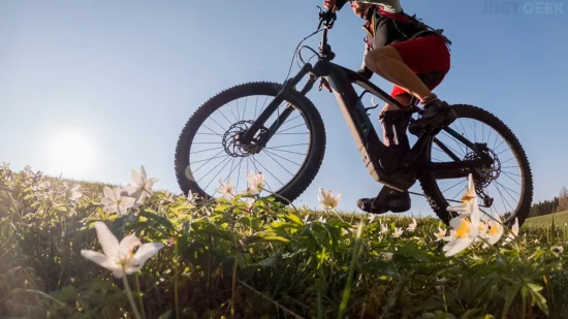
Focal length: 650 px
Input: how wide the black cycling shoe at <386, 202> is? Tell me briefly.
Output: roughly 0.12 meters
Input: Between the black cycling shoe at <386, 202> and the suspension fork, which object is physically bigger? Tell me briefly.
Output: The suspension fork, in real size.
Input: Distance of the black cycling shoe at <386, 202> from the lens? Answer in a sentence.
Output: I'd estimate 3.32 meters.
